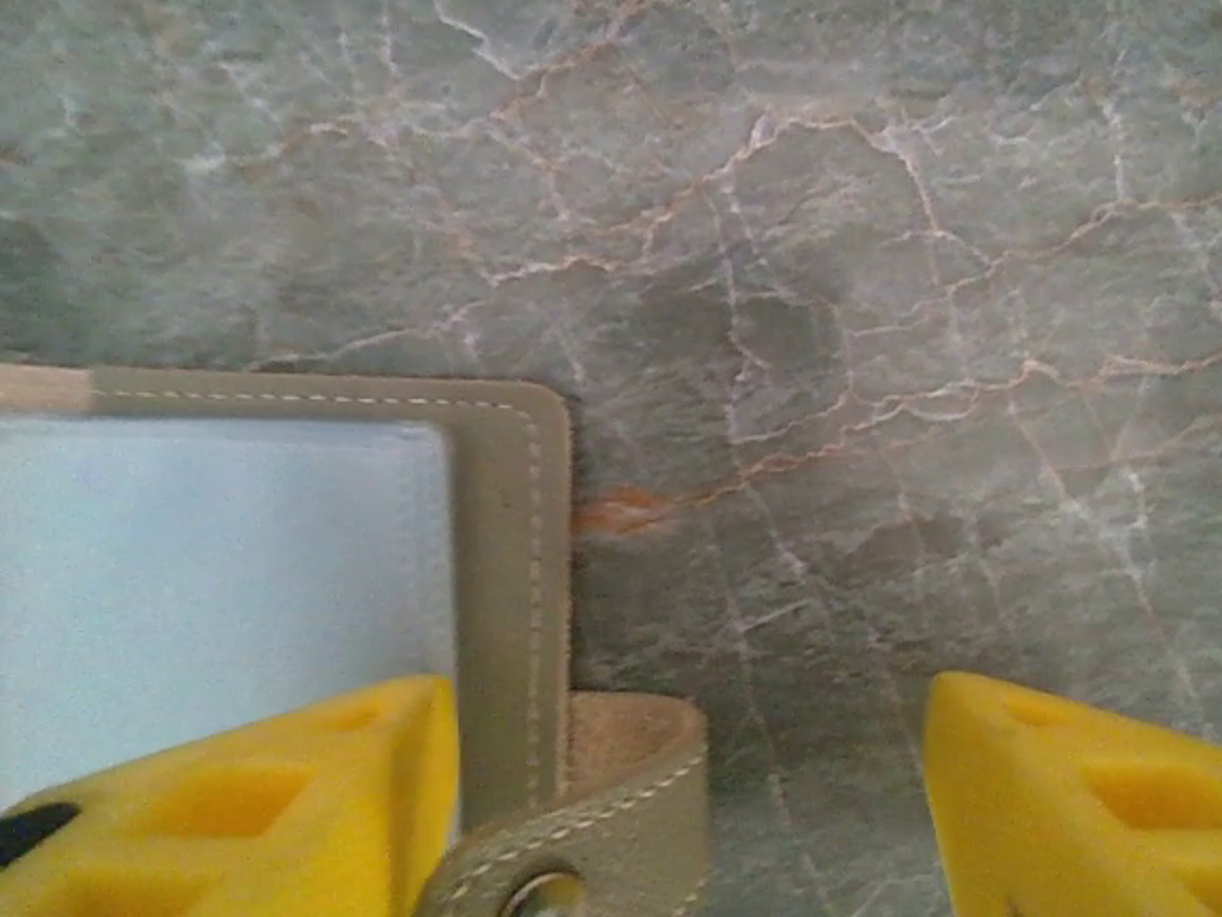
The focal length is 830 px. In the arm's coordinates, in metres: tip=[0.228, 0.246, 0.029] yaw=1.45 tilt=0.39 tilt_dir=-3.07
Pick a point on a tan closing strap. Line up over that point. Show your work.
Tan closing strap: pixel (603, 822)
Spot straight below the gripper: (698, 666)
Offset right in the image ≈ -0.008 m
Offset up in the image ≈ -0.007 m
Image right, in the arm's axes = (cos(yaw), sin(yaw)) = (cos(1.45), sin(1.45)) = (0.121, 0.993)
Image up, in the arm's axes = (-sin(yaw), cos(yaw)) = (-0.993, 0.121)
Move = offset right · image right + offset up · image up = -0.008 · (0.121, 0.993) + (-0.007) · (-0.993, 0.121) = (0.006, -0.009) m
Goal = tip + move = (0.228, 0.246) + (0.006, -0.009) = (0.234, 0.237) m
Length of the move = √(0.006² + (-0.009)²) = 0.011 m
Lined up to begin with (within 0.02 m)? 0.011 < 0.02, so yes
